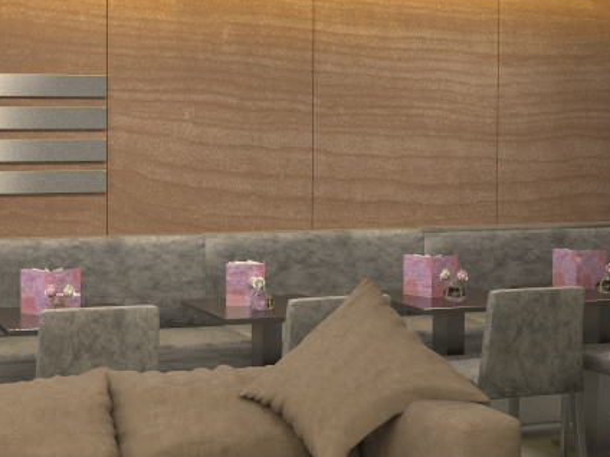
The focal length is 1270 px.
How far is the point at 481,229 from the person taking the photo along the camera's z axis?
5.99 metres

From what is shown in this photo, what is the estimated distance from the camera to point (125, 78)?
540cm

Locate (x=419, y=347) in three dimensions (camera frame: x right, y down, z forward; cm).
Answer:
(29, 31, 339)

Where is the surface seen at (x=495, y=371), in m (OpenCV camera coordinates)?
(0.65, 0.49, 4.49)

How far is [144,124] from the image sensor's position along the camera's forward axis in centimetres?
545

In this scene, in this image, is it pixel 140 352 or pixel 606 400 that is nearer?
pixel 140 352

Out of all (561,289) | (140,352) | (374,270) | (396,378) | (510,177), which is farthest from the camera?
(510,177)

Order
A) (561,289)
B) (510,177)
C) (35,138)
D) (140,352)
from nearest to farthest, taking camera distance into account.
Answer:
(140,352), (561,289), (35,138), (510,177)

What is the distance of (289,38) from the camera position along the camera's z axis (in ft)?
18.7

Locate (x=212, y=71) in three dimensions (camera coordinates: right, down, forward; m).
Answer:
(-0.41, -0.69, 5.56)

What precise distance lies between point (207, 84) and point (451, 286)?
1.43m

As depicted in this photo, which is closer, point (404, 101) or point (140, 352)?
point (140, 352)

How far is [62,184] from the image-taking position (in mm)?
5305

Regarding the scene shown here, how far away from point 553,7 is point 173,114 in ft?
6.57

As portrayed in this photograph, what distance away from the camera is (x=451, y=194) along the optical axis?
6097mm

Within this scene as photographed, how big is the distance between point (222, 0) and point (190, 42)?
9.4 inches

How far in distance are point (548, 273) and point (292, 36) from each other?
5.45ft

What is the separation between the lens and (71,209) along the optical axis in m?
5.35

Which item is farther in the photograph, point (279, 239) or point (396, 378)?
point (279, 239)

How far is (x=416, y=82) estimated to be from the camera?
5974 mm

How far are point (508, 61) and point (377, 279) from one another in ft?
4.20

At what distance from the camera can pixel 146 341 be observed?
3969 mm

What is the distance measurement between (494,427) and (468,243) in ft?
9.38
